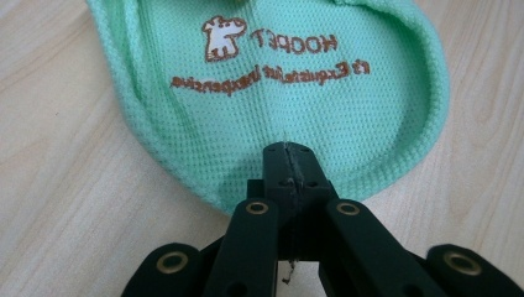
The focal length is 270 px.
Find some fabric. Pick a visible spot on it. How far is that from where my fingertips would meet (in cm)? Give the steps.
Where the fingertips would meet: pixel (284, 166), depth ≈ 11.4 cm
Fabric: pixel (316, 73), depth ≈ 12.8 cm
Ahead = object depth - fingertip depth = 12.8 - 11.4 = 1.4 cm
Right of the fingertips ≈ 1.7 cm
Down from the fingertips ≈ -4.3 cm
Total distance = √(ahead² + right² + down²) = √(1.4² + 1.7² + (-4.3)²) = 4.8 cm
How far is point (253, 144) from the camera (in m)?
0.098
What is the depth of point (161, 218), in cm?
10.6
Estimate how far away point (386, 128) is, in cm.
12.5
